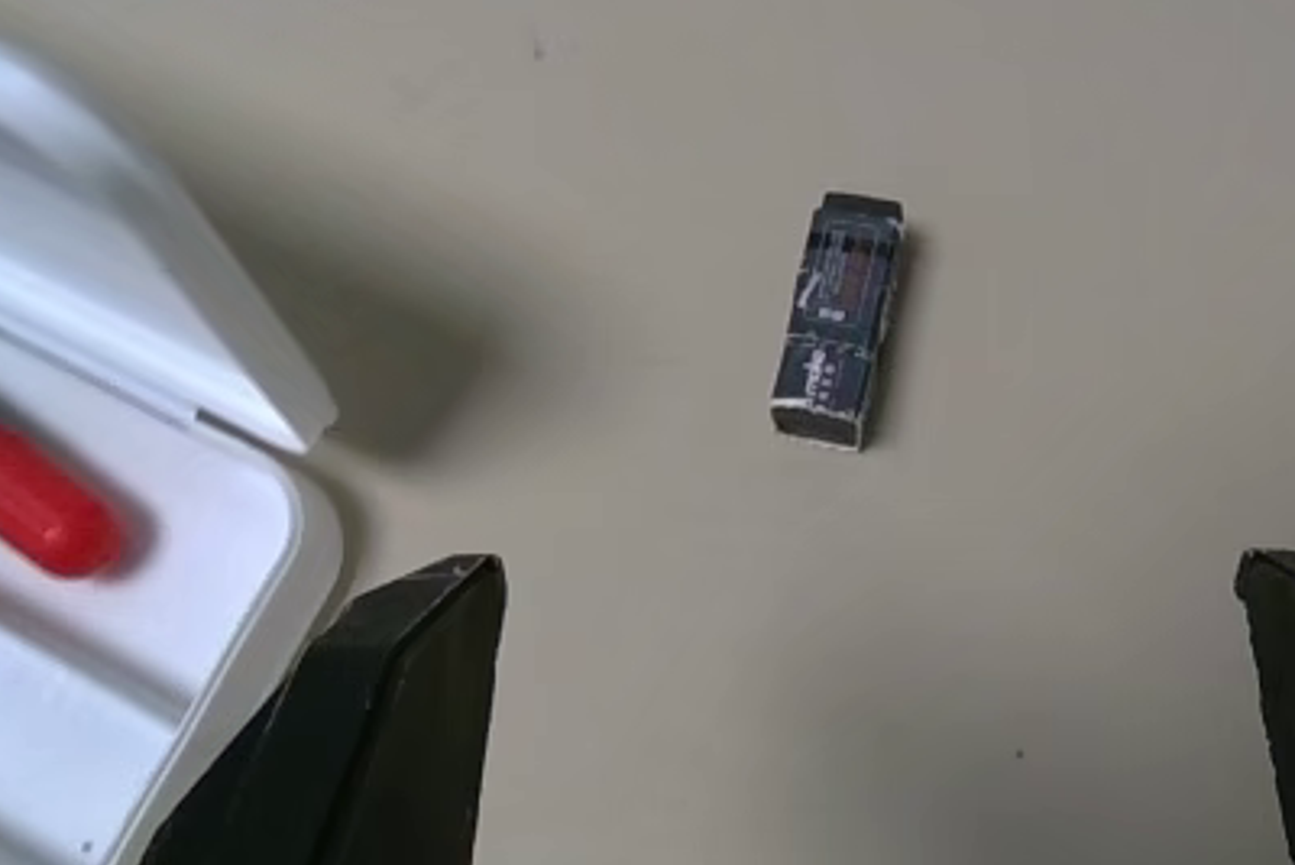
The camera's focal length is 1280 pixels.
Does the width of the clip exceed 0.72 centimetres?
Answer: yes
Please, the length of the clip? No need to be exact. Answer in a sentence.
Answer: My estimate is 4 centimetres.
